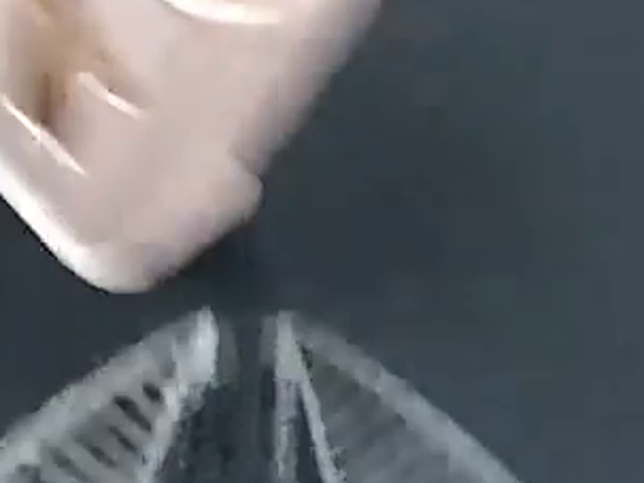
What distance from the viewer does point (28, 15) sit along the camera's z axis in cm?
22.1

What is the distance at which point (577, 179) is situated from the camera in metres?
0.38

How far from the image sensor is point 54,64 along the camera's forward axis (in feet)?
0.75

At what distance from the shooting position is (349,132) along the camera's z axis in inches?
13.81

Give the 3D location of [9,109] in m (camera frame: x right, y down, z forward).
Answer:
(-0.085, -0.036, 0.259)

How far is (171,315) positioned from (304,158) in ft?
0.25

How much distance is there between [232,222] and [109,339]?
0.183 feet

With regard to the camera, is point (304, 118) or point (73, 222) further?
point (304, 118)

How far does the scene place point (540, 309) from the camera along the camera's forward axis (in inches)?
13.83

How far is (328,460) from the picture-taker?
0.10 metres

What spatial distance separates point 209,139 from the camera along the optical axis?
22.5 centimetres

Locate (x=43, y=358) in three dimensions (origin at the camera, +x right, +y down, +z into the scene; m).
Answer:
(-0.083, 0.035, 0.288)

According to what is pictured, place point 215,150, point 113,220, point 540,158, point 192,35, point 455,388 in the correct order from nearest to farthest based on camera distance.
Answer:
point 192,35
point 215,150
point 113,220
point 455,388
point 540,158

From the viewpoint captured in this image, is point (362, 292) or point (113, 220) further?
point (362, 292)

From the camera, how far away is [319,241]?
331 millimetres

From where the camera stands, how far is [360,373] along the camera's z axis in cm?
11.7

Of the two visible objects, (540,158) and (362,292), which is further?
(540,158)

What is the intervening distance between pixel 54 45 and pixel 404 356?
0.529ft

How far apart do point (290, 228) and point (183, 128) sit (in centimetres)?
11.3

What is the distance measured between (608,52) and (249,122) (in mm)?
236

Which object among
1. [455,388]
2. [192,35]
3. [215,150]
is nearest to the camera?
[192,35]

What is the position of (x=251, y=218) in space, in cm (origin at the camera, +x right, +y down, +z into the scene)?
(-2.4, -0.8, 32.6)

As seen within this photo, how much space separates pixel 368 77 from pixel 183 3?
0.613ft
